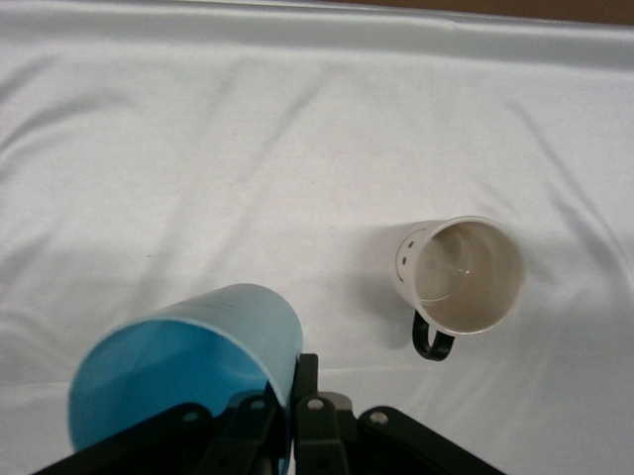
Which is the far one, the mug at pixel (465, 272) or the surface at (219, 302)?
The mug at pixel (465, 272).
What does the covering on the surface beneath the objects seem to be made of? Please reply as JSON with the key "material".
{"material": "fabric"}
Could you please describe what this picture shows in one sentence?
A black gripper is holding a light blue cup above a surface covered in wrinkled white cloth, with a white mug with a black handle nearby.
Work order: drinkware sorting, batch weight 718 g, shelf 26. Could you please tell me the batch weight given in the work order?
718 g
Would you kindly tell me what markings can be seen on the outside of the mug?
The mug has small dark dots and a curved line on its side.
